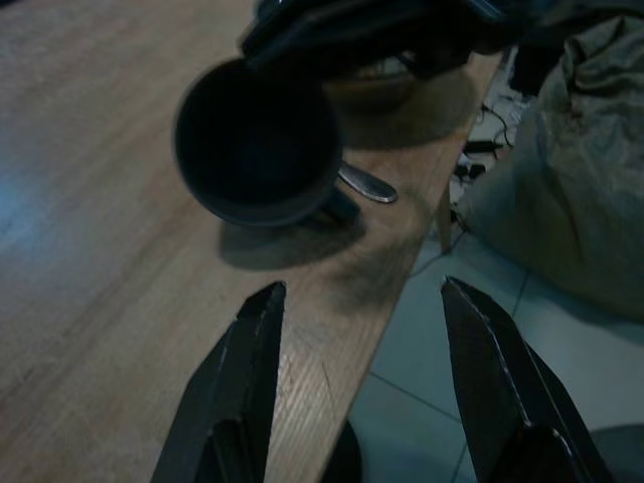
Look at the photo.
<question>Which is the more distant of the surface at (x=25, y=265) and the surface at (x=243, y=418)?</question>
<answer>the surface at (x=25, y=265)</answer>
<question>So how much further back is the surface at (x=110, y=27) than the surface at (x=342, y=275), then?</question>
<answer>9.6 inches</answer>
<question>Find the depth of the surface at (x=49, y=356).</question>
<answer>8.5 inches</answer>
<question>How far away from the viewer does the surface at (x=20, y=129) sit?</question>
<answer>13.9 inches</answer>
<question>how far is it the surface at (x=110, y=27) to the surface at (x=20, y=129)</question>
<answer>7.8 inches</answer>
<question>How far is the surface at (x=492, y=463) from where the picture was taken?</question>
<answer>3.0 inches</answer>
